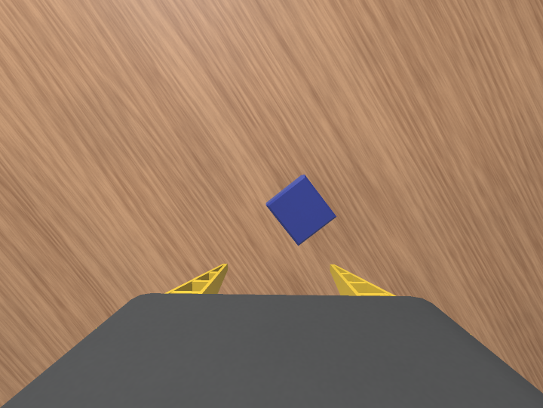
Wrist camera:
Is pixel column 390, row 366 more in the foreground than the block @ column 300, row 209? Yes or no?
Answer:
yes
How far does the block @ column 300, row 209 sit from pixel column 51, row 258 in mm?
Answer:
~169 millimetres
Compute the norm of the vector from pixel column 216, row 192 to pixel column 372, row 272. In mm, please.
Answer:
~119 millimetres
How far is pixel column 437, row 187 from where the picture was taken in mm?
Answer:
~144 millimetres
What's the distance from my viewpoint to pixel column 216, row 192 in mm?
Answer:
~142 millimetres
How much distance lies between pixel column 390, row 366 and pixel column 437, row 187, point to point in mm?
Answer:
~147 millimetres
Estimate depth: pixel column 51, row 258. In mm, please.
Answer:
~146 millimetres
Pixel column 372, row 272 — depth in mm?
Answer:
~150 millimetres
